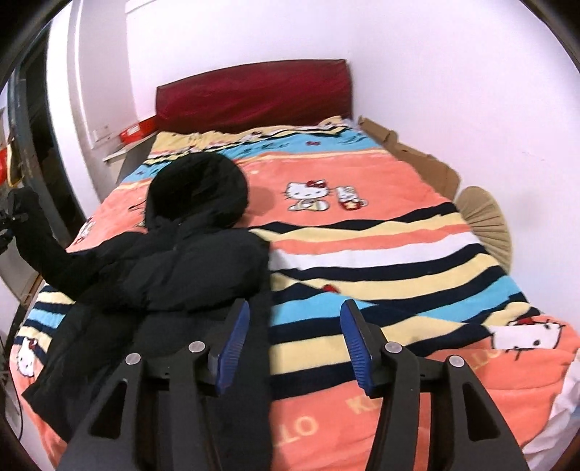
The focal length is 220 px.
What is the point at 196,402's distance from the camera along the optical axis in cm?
4.9

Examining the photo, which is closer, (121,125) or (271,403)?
(271,403)

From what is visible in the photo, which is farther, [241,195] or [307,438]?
[241,195]

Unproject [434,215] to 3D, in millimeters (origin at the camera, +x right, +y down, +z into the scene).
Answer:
(363, -82, 499)

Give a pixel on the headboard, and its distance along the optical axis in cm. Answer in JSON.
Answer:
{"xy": [253, 94], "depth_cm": 127.2}

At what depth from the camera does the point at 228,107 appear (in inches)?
51.34

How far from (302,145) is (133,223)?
888 mm

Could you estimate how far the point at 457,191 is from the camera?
574 millimetres

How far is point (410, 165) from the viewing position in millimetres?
792

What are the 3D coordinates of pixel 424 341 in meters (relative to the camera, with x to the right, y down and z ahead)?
(0.189, 0.139, 0.266)

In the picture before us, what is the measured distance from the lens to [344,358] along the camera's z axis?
278 millimetres

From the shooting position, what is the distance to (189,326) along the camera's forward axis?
0.305 m

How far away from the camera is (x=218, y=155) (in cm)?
56.3

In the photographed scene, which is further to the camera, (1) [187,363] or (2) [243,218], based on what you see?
(2) [243,218]

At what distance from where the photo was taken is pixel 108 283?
1.092 ft

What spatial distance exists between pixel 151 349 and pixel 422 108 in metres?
1.061

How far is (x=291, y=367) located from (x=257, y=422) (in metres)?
0.097

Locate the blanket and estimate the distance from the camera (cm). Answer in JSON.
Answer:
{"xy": [398, 253], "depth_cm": 44.5}

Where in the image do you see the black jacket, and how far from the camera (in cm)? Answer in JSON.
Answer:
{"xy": [188, 261], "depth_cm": 38.0}
